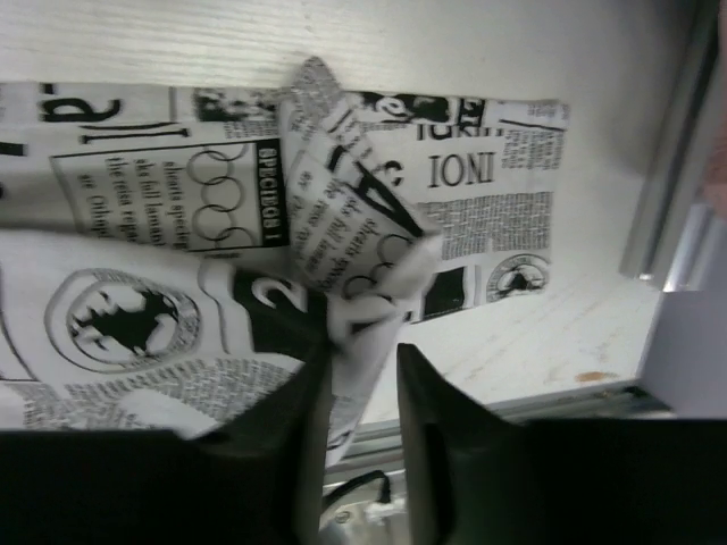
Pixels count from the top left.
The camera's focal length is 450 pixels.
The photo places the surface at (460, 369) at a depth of 31.8 cm.
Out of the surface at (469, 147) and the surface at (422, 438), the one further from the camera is the surface at (469, 147).
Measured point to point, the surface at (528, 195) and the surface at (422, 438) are 25.5 cm apart.
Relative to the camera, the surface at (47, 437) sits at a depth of 3.4 cm.
